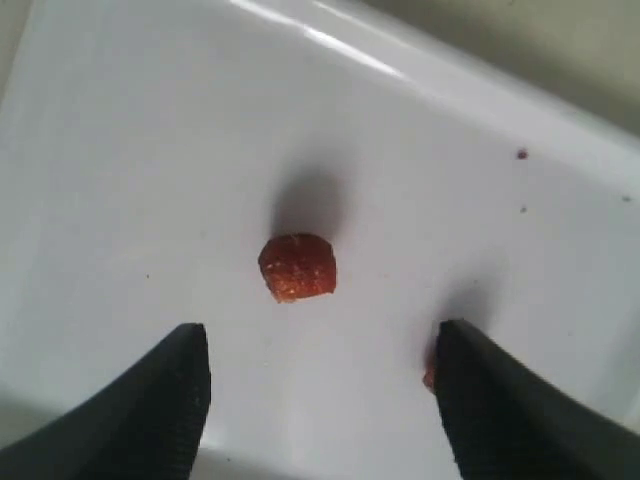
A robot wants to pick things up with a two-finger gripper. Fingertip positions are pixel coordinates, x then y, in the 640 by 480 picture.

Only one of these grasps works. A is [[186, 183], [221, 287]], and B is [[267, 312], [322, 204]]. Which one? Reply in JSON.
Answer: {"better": "B", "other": "misses"}

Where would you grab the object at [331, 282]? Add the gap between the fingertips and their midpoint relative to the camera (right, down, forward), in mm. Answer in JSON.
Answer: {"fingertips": [[285, 201], [305, 310]], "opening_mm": 42, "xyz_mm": [-8, 13, 176]}

